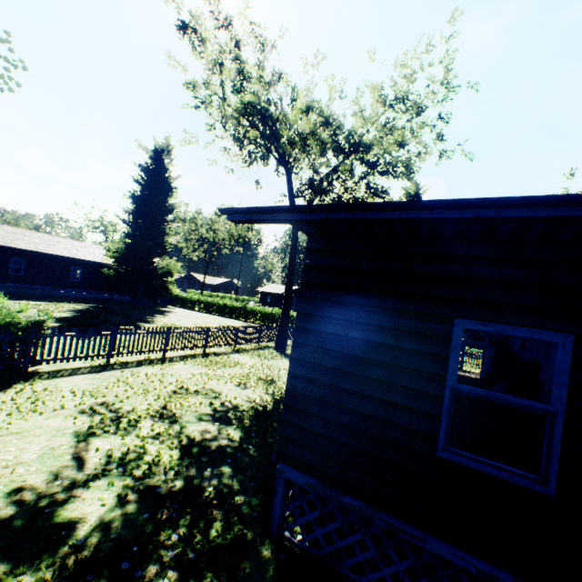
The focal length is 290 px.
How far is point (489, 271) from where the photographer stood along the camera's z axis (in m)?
3.28

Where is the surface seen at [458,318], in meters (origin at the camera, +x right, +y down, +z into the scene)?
(1.94, 0.32, 3.37)

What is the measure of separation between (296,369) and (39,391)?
7871mm

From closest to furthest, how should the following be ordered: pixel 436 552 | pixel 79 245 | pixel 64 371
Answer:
pixel 436 552
pixel 64 371
pixel 79 245

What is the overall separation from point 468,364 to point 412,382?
87.9 feet

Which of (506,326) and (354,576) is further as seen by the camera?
(354,576)

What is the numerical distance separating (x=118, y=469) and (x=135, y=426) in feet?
5.42

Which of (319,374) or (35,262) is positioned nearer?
(319,374)

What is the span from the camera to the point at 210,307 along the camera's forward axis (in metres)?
39.3

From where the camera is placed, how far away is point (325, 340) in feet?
13.6

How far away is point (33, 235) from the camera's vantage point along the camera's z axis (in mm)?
31203

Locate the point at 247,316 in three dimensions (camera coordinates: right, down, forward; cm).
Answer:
(-532, 308, 3581)

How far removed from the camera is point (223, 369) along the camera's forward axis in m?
12.8

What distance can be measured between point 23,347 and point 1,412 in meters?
3.28

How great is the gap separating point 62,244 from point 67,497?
37.1 meters

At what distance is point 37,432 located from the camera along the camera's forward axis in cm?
602

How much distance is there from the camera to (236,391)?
10.2 metres

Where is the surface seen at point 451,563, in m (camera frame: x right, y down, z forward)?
(1.80, 3.06, 3.27)

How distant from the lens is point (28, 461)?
5.11 m

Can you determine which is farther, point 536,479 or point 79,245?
point 79,245

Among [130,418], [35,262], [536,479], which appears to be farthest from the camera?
[35,262]

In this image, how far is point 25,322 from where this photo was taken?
29.8 ft

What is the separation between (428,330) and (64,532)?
5.41m
